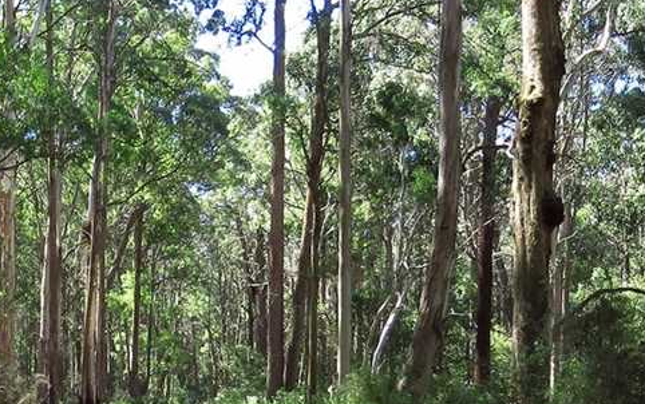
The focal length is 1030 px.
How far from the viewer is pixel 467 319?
40.5 m

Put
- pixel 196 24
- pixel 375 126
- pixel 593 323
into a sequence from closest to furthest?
pixel 593 323
pixel 375 126
pixel 196 24

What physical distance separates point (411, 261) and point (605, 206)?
23.7 ft

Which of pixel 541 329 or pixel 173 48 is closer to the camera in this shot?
pixel 541 329

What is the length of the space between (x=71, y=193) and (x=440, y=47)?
27.5 metres

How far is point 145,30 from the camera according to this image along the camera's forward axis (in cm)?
2867

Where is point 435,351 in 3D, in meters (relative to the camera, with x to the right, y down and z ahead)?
(1.39, 1.85, 12.99)

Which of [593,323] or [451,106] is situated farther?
[451,106]

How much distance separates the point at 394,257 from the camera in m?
34.7

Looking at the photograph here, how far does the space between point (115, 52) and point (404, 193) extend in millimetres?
8911

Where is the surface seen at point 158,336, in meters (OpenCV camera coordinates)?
(-8.70, 7.14, 54.37)

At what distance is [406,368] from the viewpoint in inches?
515

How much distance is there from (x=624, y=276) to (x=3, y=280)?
68.2 ft

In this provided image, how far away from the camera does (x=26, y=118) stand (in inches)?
668

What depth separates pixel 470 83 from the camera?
21664mm

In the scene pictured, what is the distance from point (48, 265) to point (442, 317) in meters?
16.2

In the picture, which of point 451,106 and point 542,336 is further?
point 451,106

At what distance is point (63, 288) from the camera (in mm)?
42710

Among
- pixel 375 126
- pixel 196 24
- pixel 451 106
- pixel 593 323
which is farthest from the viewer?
pixel 196 24

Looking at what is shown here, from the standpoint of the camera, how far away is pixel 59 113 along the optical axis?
1732cm

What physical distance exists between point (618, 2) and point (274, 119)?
792 centimetres

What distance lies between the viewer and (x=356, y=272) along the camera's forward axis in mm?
40667

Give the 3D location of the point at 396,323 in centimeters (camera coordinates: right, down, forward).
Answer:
(238, 391, 3369)
